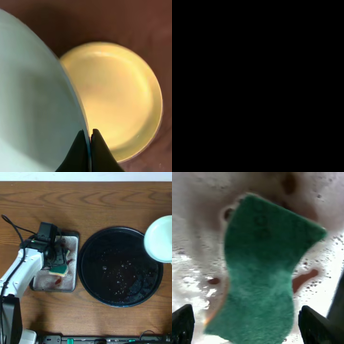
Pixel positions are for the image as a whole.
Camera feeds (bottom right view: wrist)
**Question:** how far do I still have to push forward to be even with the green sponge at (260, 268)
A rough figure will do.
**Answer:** 3cm.

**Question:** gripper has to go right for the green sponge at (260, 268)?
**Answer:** Yes.

